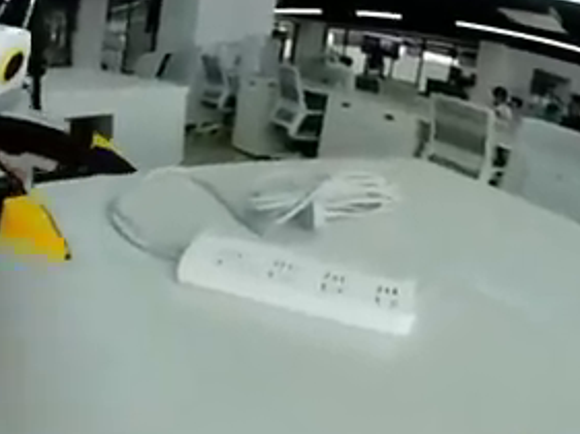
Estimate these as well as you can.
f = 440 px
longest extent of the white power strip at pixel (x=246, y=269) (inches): 7.9
